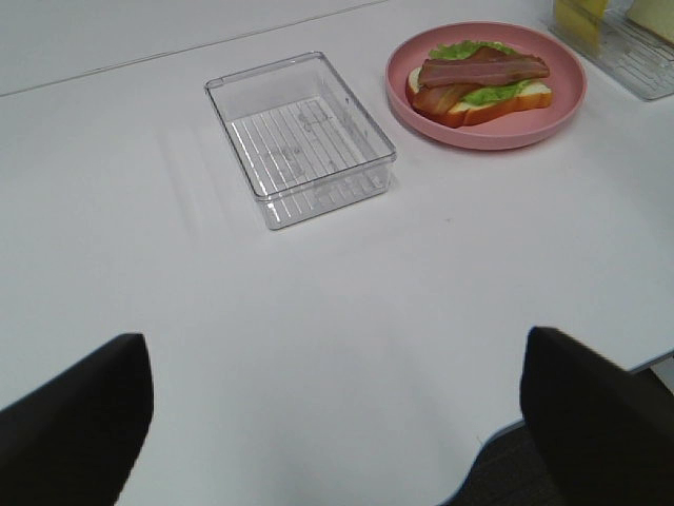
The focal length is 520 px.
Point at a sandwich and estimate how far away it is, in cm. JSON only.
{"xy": [469, 83], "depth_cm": 54.6}
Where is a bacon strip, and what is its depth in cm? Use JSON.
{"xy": [503, 69], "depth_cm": 55.2}
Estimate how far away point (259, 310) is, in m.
0.418
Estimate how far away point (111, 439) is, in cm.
10.1
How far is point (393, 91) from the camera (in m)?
0.557
